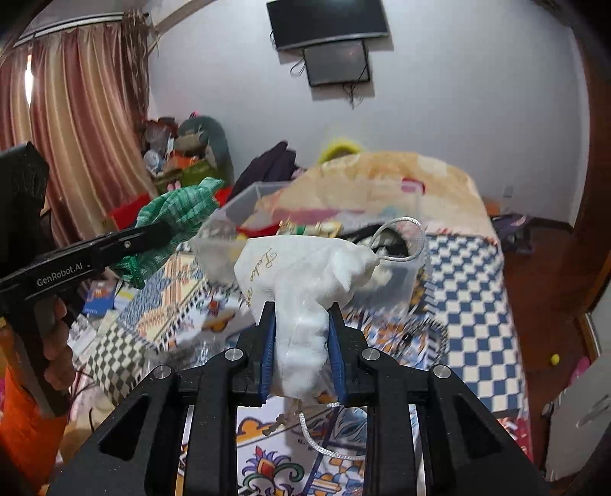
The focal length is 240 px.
The spot at pixel [130, 257] is at a depth of 5.6 in.
Along the camera's viewing axis, the spot at pixel [147, 186] is 61.8 in out.
The distance from the spot at pixel [130, 257] to the spot at pixel [382, 91] is 63.2 in.
The depth of the spot at pixel [336, 187] is 12.9 in.
The distance from the camera to the spot at pixel [382, 91] exceeds that to the spot at pixel [288, 298] by 41.9 in.
Measured from the camera, the farther of the spot at pixel [369, 98] and the spot at pixel [194, 189] is the spot at pixel [369, 98].
